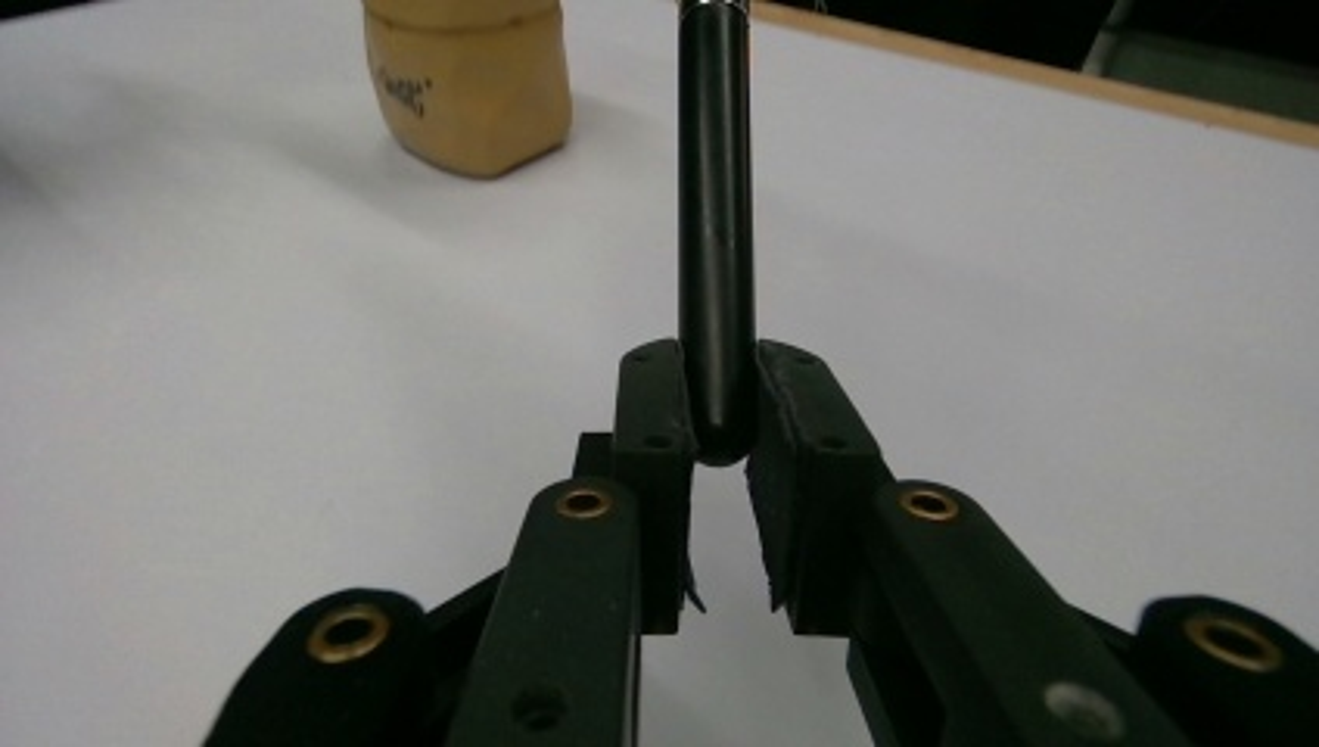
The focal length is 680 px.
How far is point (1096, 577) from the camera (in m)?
0.147
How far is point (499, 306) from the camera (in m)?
0.216
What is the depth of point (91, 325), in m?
0.209
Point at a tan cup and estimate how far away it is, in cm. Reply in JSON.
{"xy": [465, 54], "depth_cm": 24.0}
